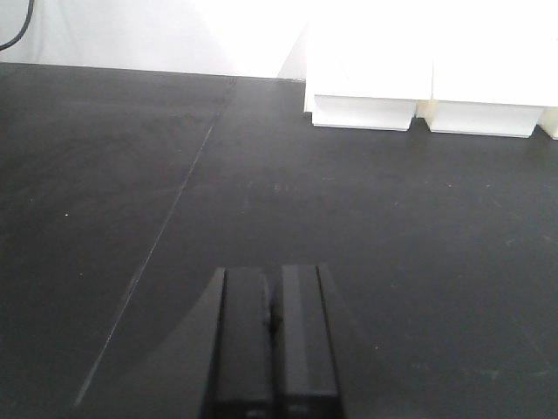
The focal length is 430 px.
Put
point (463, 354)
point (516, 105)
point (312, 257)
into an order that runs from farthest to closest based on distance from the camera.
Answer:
point (516, 105) > point (312, 257) > point (463, 354)

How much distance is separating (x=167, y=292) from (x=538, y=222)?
34.5 cm

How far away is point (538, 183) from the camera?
473mm

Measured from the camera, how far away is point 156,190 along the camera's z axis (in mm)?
434

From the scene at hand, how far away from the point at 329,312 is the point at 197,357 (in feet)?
0.097

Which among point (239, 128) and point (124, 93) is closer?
point (239, 128)

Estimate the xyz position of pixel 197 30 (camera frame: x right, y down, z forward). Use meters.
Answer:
(-0.126, -0.272, 0.739)

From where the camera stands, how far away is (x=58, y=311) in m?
0.298

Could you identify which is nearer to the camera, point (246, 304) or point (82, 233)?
point (246, 304)

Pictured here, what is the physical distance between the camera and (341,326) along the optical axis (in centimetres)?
8.6

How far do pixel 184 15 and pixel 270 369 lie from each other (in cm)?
74.1

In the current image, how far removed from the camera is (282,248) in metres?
0.364

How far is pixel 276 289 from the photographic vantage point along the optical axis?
10.0 centimetres

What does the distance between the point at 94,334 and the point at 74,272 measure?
0.217 feet

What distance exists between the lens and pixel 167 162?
0.483 m

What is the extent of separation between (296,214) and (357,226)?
5.8cm

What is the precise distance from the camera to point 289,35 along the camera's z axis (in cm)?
73.0

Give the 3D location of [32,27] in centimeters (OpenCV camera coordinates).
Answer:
(-41.7, -28.5, 75.9)

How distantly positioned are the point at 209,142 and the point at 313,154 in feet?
0.421

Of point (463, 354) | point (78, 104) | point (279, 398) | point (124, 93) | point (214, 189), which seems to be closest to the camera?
point (279, 398)

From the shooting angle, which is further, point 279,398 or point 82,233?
point 82,233

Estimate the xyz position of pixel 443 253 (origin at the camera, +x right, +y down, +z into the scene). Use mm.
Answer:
(145, 53, 367)

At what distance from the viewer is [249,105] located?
2.115 ft
